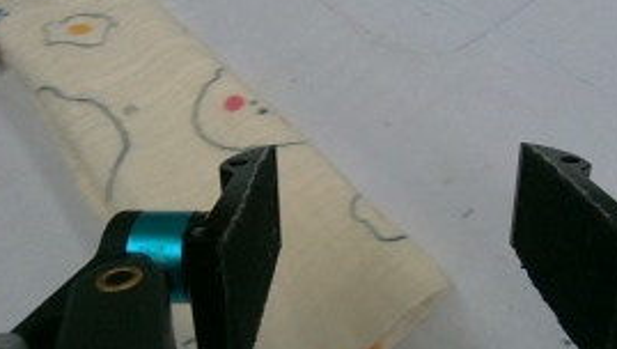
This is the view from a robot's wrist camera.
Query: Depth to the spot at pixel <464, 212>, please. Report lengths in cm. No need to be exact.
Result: ~17cm
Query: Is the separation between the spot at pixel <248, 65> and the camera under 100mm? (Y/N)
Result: N
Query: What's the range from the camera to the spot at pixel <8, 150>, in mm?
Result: ~233mm
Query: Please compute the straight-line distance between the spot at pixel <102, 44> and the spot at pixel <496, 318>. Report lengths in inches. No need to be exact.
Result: ~8in
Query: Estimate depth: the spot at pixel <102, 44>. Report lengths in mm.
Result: ~234mm
